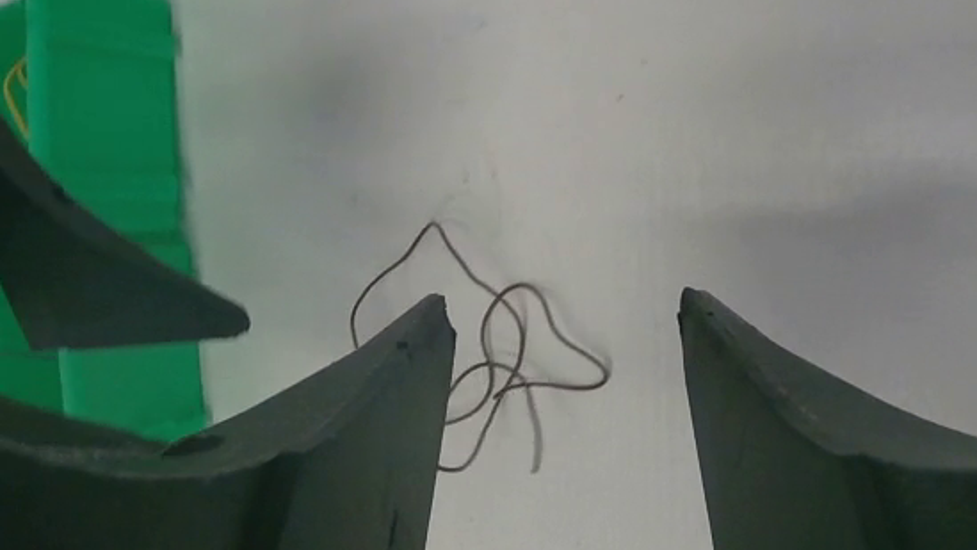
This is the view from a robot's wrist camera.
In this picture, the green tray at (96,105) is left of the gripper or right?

left

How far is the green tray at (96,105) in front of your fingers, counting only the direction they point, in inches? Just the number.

8.8

